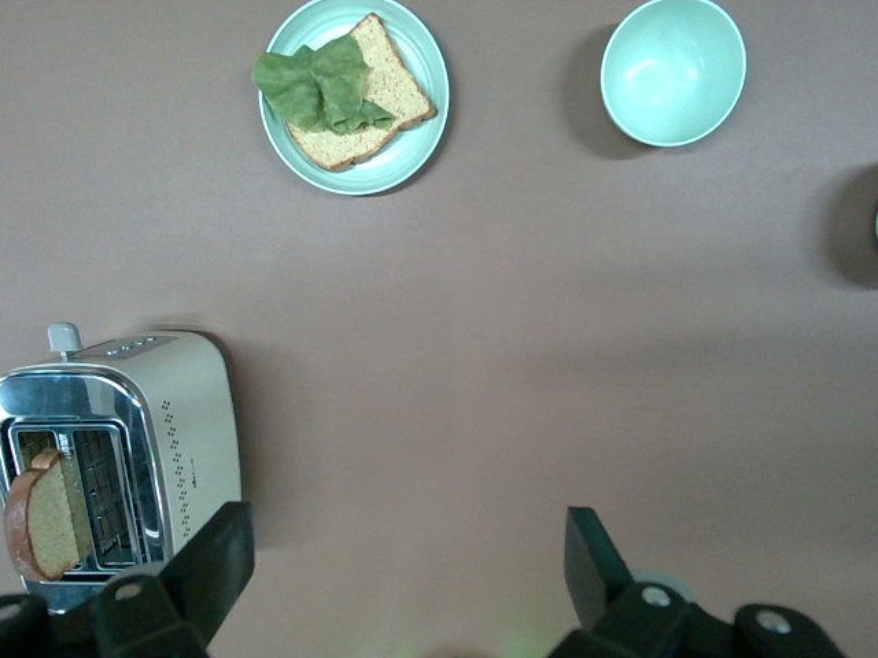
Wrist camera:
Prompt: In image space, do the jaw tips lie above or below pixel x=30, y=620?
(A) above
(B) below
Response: A

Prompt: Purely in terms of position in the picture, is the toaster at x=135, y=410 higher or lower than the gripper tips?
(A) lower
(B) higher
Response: B

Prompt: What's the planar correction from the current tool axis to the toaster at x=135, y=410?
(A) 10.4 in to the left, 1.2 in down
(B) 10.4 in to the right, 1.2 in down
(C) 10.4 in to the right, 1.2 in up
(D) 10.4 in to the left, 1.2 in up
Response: A

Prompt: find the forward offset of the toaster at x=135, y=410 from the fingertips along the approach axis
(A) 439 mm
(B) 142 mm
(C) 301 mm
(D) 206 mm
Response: C

